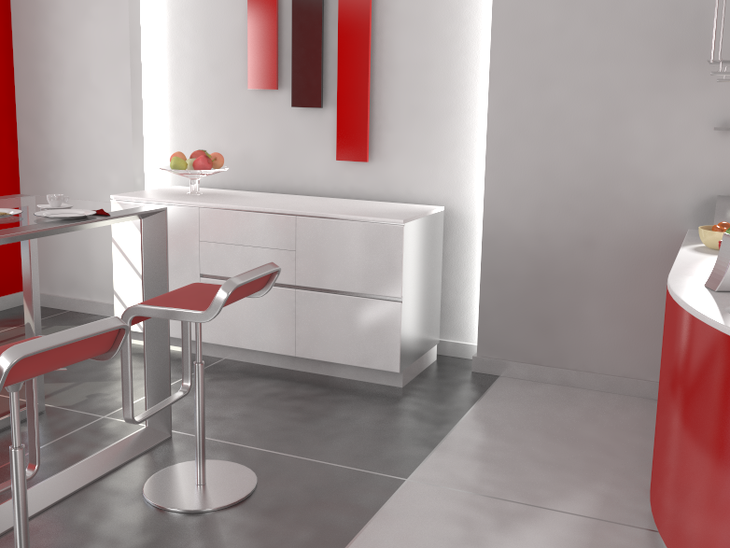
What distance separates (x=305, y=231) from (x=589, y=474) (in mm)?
1865

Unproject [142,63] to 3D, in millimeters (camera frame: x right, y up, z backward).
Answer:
(-1432, 1360, -5359)

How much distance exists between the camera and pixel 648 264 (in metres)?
4.06

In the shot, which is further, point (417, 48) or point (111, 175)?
point (111, 175)

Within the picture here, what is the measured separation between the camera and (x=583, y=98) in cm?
404

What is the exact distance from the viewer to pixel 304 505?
306 cm

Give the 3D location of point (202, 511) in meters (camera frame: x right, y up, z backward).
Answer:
(-0.57, -0.84, -3.00)

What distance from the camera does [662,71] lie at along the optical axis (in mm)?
3868

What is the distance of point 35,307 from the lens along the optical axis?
12.5ft

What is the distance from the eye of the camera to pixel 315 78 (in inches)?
189

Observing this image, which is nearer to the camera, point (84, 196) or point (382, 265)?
point (382, 265)

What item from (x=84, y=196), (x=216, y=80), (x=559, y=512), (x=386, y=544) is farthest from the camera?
(x=84, y=196)

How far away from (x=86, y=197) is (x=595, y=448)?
3620mm

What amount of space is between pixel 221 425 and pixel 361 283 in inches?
39.0

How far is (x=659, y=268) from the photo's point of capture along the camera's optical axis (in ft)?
13.3

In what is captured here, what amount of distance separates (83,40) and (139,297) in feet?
5.67

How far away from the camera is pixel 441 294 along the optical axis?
4.79m

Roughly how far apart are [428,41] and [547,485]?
2.52 meters

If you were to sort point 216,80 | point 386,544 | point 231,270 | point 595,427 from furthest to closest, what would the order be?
point 216,80 > point 231,270 > point 595,427 > point 386,544

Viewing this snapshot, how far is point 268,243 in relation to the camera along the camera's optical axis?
4.41 m

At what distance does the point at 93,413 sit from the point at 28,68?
8.88ft

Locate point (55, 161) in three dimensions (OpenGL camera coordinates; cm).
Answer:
(-203, 74, -553)

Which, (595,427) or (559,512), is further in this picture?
(595,427)
